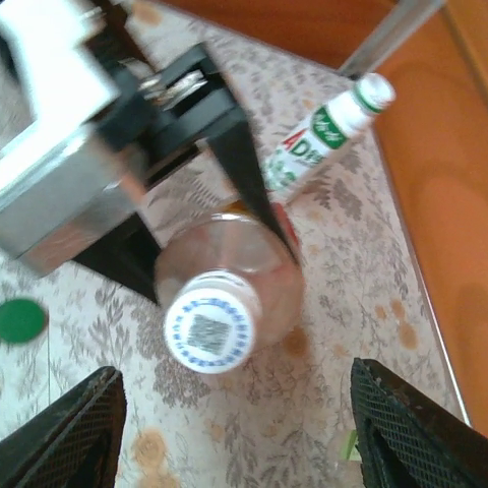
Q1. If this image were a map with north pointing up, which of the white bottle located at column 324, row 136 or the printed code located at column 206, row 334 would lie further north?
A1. The white bottle

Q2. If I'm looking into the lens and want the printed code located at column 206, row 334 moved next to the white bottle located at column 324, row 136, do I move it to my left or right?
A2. Left

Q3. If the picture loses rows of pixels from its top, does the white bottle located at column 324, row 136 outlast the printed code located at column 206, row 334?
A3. No

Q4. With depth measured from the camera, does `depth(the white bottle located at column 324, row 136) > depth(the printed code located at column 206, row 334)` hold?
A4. Yes

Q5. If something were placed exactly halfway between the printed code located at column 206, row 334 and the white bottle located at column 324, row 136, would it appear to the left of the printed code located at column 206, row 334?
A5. No

